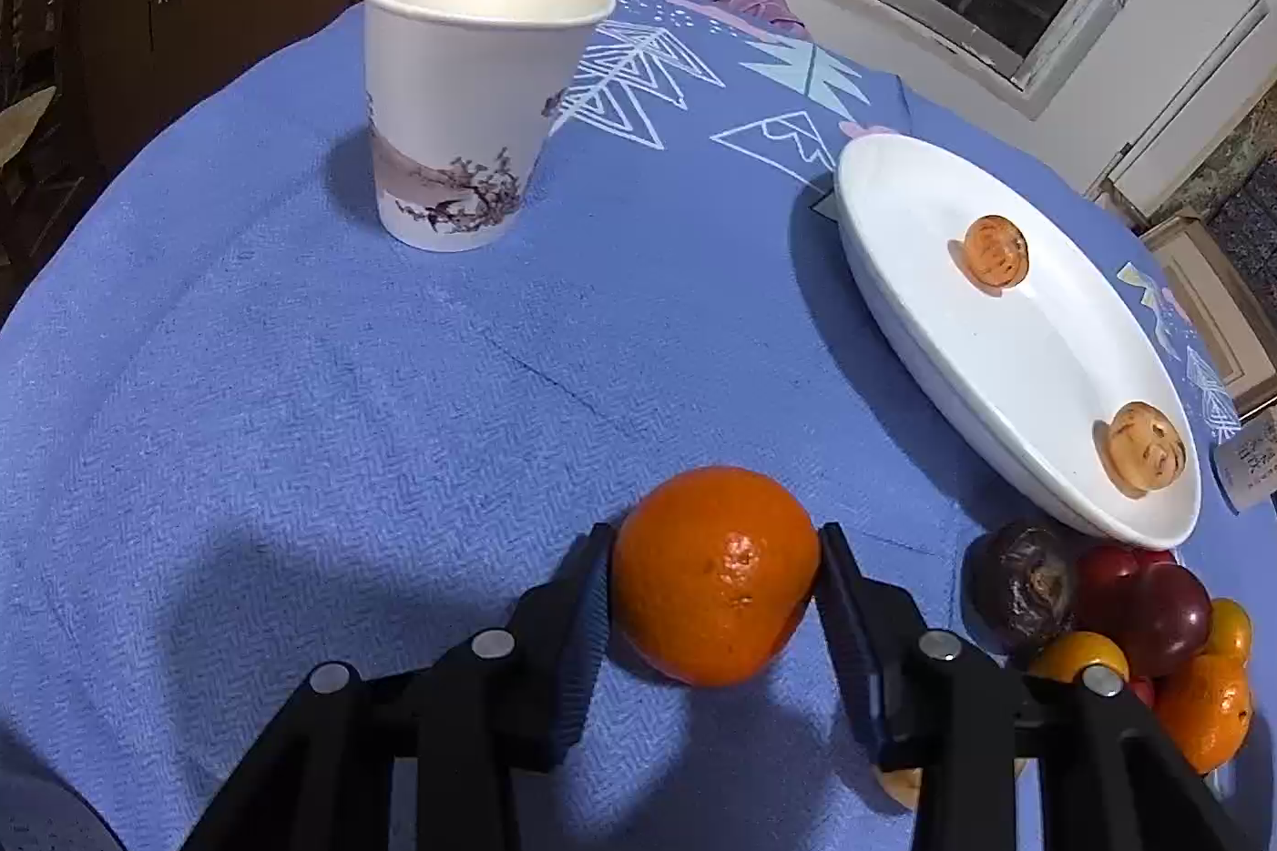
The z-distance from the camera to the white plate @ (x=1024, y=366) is 24.3 cm.
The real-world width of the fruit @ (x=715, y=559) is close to 3.9 cm.
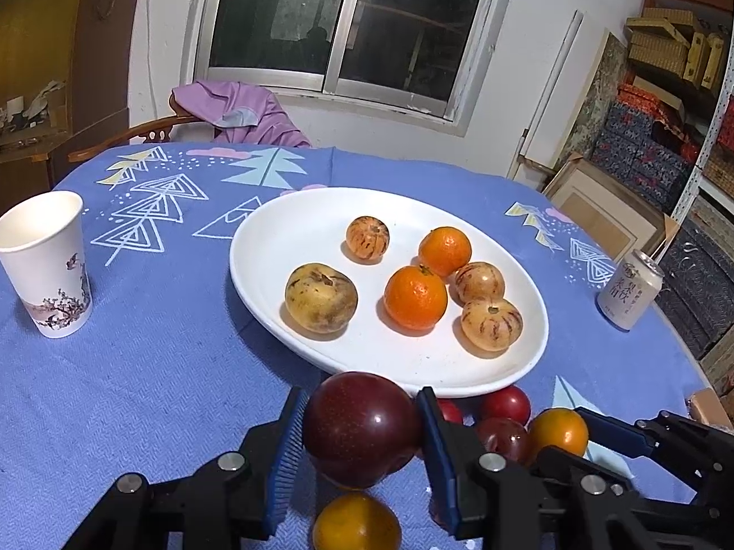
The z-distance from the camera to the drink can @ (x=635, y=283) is 30.9 cm.
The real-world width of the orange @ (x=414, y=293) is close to 4.4 cm.
